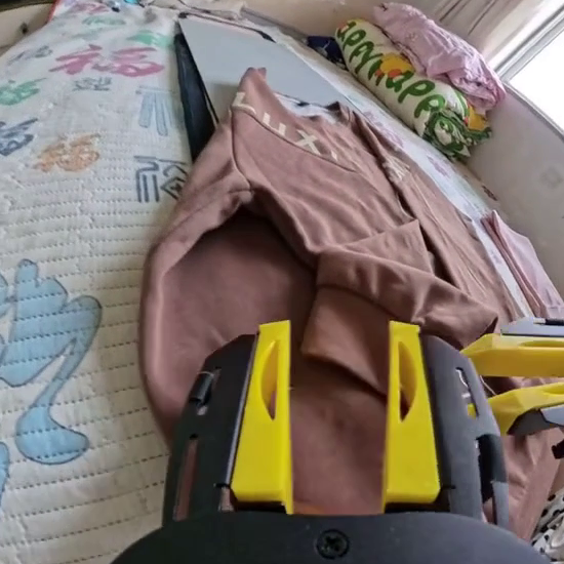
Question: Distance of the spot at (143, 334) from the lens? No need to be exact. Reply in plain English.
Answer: Depth: 18 cm.

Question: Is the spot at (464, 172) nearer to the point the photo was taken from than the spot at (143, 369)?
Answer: no

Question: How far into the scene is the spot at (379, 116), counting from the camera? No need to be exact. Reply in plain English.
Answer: I'd estimate 105 cm.

